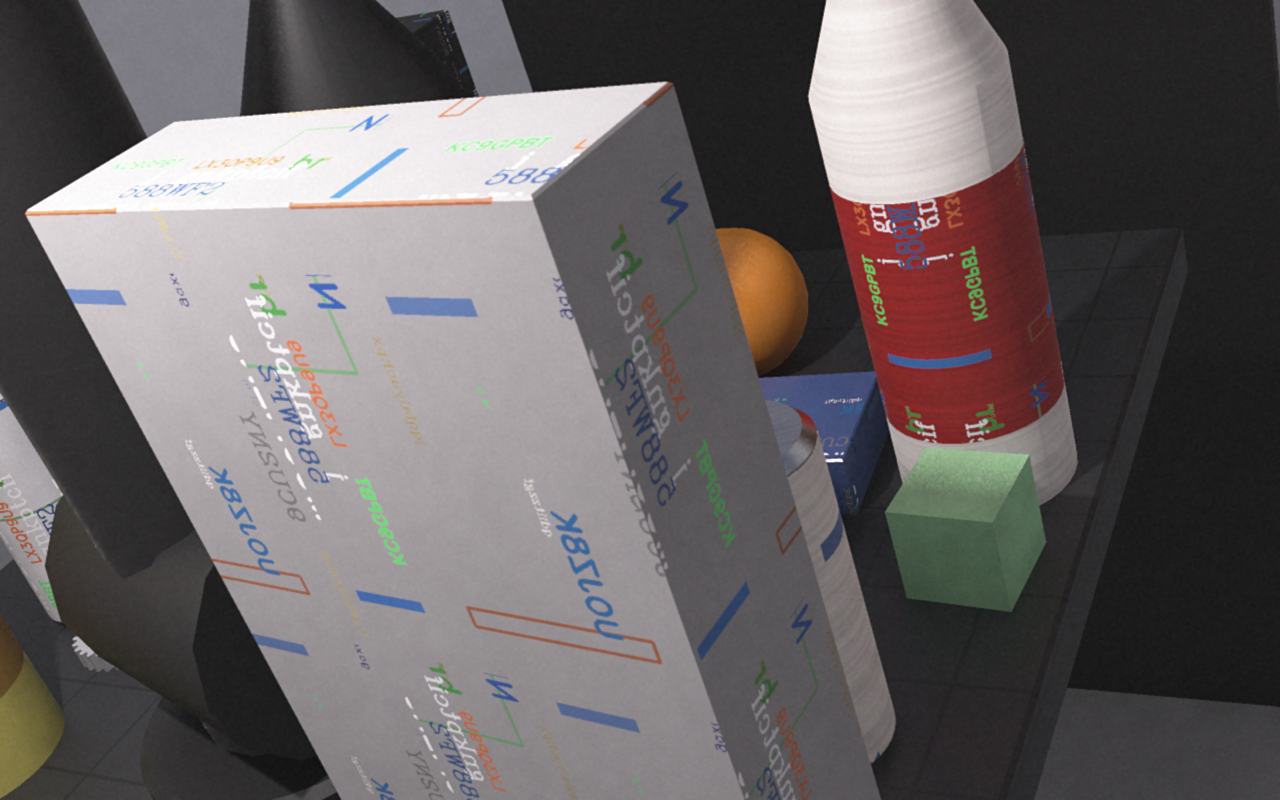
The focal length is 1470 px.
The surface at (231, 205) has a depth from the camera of 347 mm.
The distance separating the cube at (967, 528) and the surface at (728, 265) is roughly 229 mm.
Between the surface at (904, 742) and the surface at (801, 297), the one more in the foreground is the surface at (904, 742).
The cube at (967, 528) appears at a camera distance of 555 mm.
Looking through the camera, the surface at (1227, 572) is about 1313 mm away.
